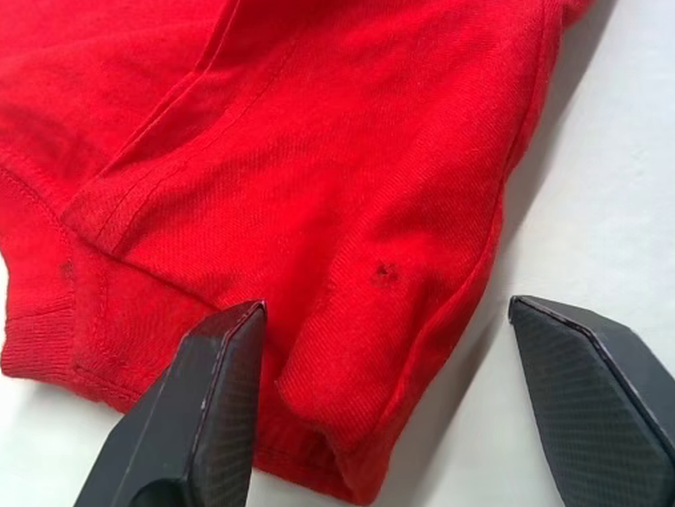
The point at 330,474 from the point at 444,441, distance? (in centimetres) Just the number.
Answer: 2.4
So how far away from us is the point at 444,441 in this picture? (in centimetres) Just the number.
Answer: 9.7
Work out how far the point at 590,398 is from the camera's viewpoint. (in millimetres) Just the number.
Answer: 70
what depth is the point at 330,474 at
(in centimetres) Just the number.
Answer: 8.7
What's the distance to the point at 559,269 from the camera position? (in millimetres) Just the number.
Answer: 107
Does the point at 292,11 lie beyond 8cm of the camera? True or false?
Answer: true
